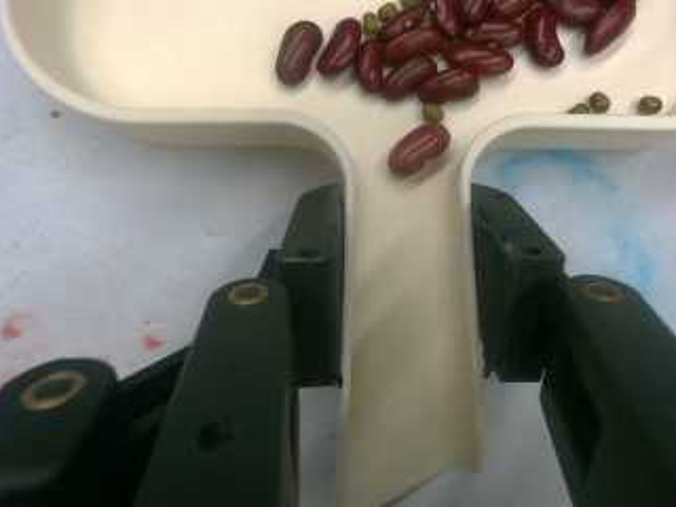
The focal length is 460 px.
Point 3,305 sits 11.5 cm from the camera.
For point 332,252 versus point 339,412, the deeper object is point 339,412.
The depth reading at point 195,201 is 11.5 cm.
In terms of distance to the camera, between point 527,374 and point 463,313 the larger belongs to point 463,313.
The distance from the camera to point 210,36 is 11.3 cm.
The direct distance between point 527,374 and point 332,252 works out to 3.9 cm.
